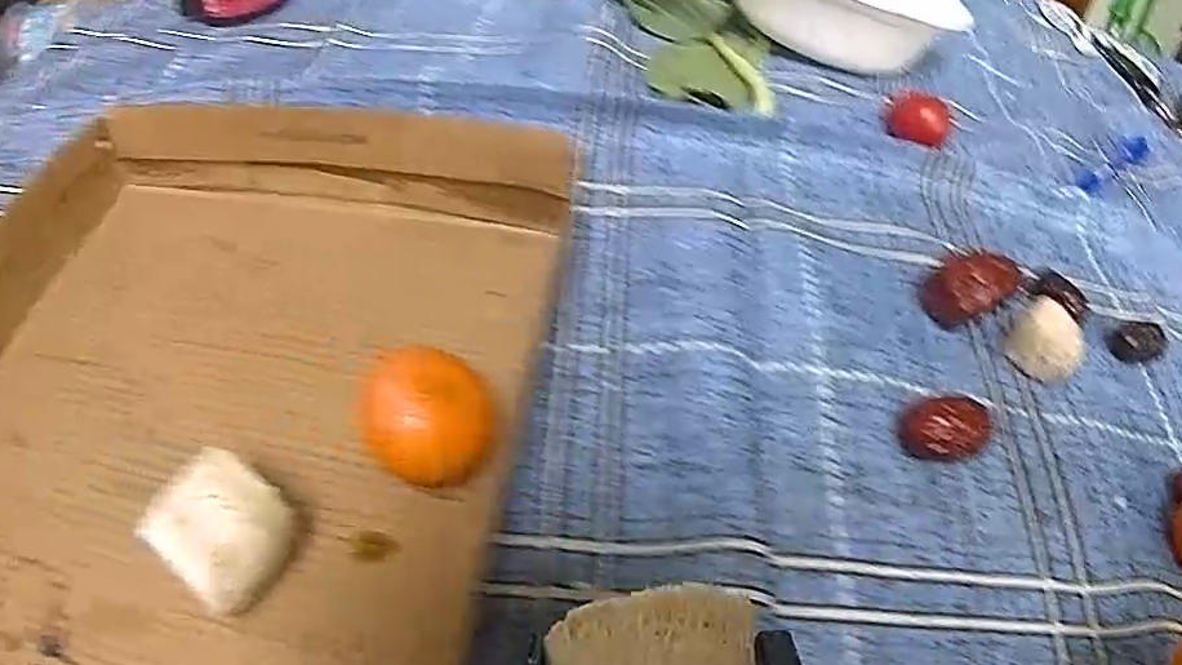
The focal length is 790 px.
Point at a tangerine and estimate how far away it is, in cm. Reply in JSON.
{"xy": [427, 417], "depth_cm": 19.2}
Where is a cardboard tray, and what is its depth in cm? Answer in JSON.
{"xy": [8, 378], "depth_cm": 20.8}
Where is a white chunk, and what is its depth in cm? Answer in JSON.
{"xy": [217, 530], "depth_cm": 16.2}
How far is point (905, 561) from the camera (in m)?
0.220
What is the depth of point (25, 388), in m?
0.207
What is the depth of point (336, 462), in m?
0.210
